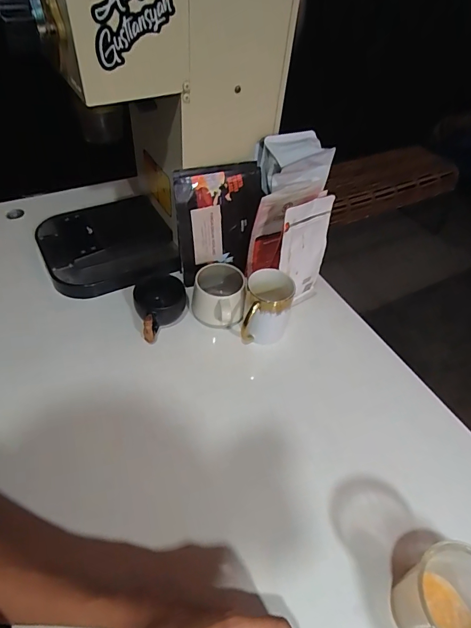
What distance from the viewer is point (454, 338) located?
5.911 feet

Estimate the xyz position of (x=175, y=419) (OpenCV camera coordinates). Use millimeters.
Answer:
(-88, 153, 574)

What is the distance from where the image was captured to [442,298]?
180.2 centimetres

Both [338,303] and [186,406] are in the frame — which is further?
[338,303]

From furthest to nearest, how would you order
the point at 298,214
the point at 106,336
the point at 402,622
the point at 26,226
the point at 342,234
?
1. the point at 342,234
2. the point at 26,226
3. the point at 106,336
4. the point at 298,214
5. the point at 402,622

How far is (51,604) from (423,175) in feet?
6.597

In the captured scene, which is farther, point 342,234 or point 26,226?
point 342,234

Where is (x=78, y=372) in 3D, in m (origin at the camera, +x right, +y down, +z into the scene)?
(-0.235, 0.088, 0.589)

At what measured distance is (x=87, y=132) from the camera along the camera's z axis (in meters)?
0.554

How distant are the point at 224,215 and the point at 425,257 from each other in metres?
1.764

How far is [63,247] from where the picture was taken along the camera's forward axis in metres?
0.671

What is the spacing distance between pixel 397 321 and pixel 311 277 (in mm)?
1300

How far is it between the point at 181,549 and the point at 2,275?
51.4 cm

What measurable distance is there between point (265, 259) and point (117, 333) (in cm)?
27.4

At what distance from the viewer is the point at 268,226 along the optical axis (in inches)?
24.53

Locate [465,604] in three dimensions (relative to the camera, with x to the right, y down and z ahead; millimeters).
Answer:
(225, 285, 388)

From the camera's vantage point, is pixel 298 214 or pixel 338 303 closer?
pixel 298 214

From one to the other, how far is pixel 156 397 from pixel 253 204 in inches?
13.22

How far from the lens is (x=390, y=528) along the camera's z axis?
0.459 meters

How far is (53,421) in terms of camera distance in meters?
0.542

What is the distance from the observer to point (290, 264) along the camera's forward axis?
61.7 cm

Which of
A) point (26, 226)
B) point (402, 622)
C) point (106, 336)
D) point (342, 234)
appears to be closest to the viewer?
point (402, 622)

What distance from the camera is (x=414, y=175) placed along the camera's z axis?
1.807 metres
